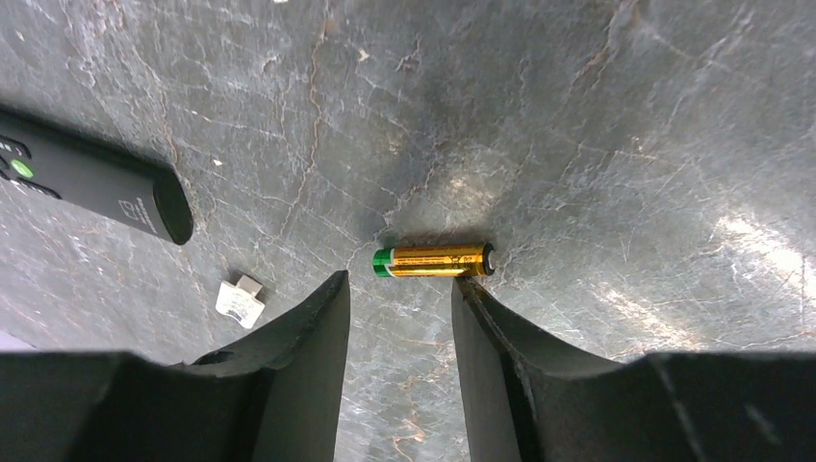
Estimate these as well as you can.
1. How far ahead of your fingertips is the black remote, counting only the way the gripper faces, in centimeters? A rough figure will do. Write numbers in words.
four centimetres
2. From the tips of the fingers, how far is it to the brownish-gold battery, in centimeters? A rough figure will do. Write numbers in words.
two centimetres
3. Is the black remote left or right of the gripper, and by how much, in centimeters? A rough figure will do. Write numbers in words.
thirteen centimetres to the left
